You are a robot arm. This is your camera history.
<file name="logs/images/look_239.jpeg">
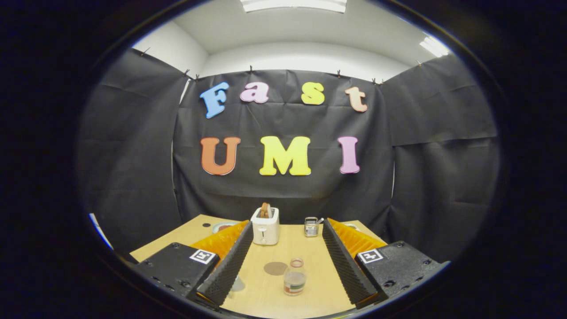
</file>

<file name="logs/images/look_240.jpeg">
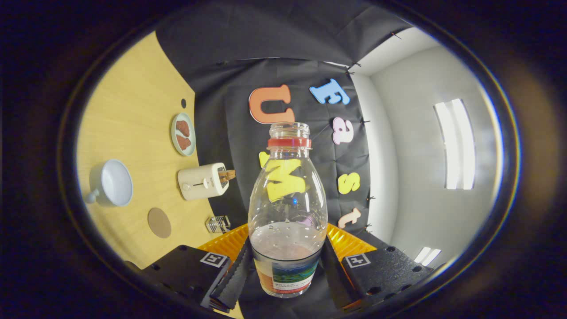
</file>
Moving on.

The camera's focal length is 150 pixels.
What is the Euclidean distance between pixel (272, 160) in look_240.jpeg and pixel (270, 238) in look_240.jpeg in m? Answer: 0.062
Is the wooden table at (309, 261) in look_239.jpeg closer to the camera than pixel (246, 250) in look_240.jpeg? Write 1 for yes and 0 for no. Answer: 0
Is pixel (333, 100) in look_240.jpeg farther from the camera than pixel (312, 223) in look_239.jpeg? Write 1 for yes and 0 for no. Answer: 1
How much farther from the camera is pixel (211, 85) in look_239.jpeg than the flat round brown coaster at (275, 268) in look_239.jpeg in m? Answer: 0.556
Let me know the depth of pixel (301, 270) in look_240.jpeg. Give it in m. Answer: 0.084
